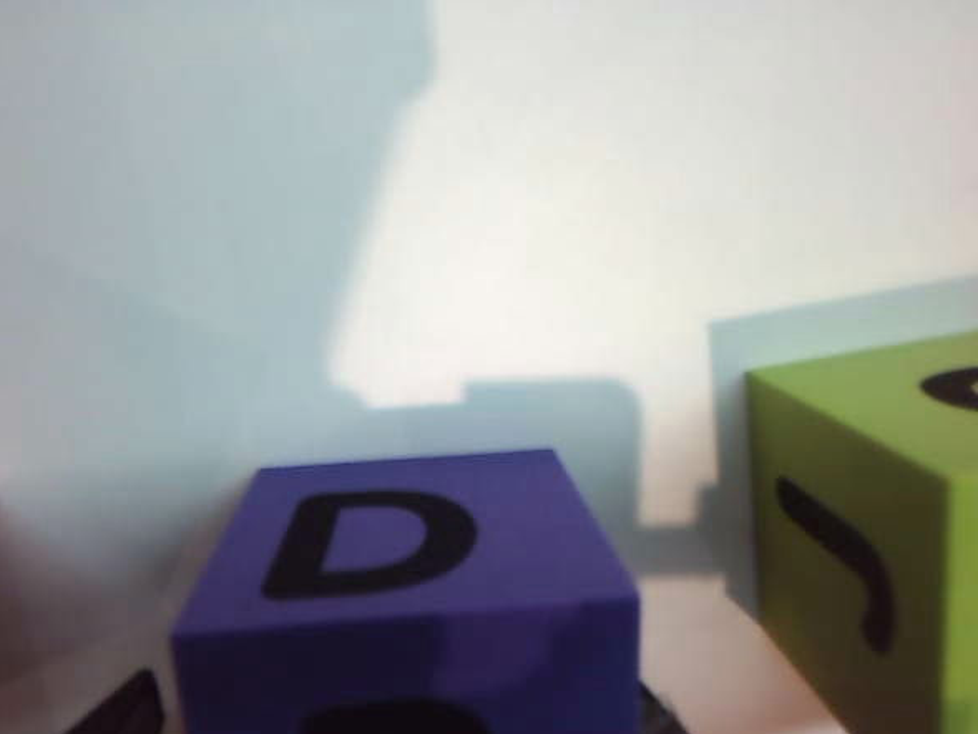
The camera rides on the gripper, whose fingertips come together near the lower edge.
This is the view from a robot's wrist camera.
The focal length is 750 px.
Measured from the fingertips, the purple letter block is 0.02 m away.
